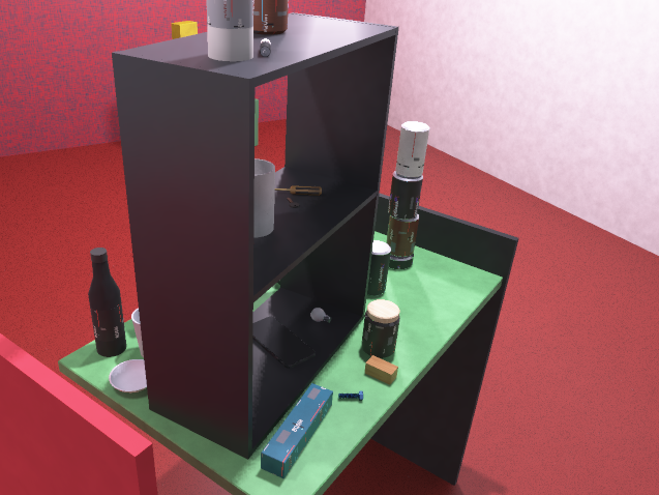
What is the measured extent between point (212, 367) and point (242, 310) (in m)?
0.145

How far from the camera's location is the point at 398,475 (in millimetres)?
1984

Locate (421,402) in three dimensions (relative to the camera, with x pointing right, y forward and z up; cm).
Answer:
(28.9, 191.2, -48.7)

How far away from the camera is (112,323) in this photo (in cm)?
116.5

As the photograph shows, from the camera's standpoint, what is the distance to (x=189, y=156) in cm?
78.7

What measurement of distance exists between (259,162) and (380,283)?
54.4 cm

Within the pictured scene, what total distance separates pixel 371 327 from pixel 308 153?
1.253ft

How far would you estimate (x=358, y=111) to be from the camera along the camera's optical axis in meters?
1.163

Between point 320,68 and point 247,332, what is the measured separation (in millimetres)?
560

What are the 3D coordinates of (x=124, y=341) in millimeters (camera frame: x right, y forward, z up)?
(-421, 1214, -193)

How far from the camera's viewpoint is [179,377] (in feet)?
3.283

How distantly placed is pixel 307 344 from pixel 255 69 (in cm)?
67.9

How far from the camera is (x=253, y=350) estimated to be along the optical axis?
4.052 ft

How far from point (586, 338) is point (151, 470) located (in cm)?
254.0

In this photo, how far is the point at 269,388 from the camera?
114.1 cm

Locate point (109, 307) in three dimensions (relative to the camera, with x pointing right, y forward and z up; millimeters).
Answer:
(-428, 1145, -116)

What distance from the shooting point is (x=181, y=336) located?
0.952 metres

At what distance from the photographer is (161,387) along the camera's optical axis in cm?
103.8
